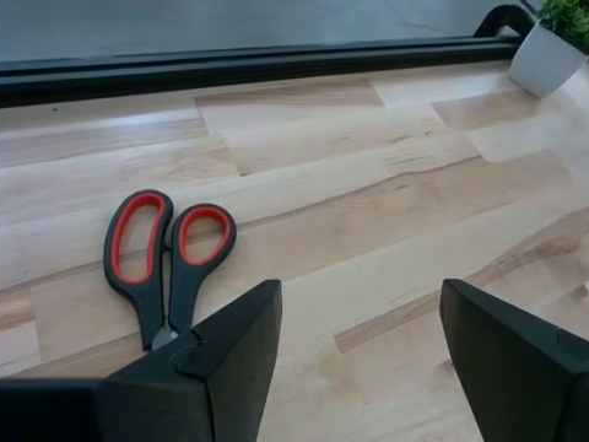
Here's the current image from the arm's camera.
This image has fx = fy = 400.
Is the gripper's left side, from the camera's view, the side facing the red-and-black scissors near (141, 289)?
yes
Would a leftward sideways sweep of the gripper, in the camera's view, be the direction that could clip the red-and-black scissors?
yes
